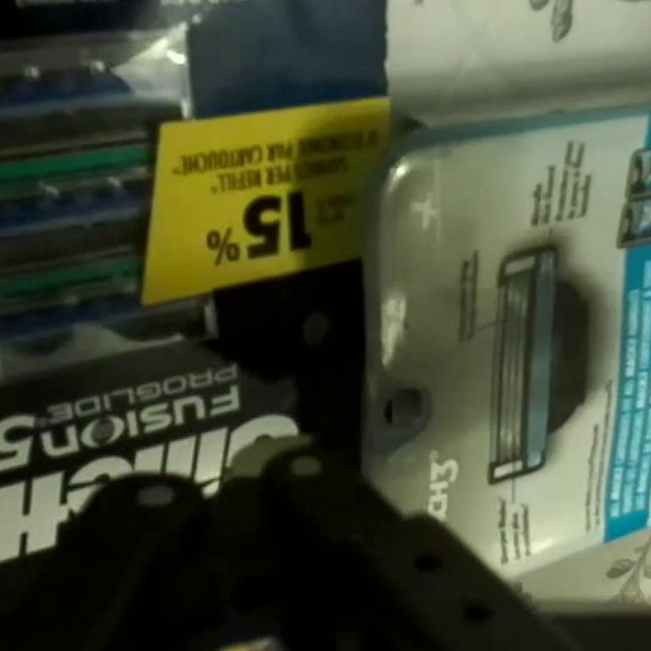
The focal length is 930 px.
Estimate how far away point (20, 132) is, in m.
0.136
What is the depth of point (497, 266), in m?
0.156
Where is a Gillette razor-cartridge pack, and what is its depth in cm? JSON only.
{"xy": [592, 243], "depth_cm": 16.5}
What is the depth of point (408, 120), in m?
0.165
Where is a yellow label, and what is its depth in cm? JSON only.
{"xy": [266, 170], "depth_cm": 15.6}
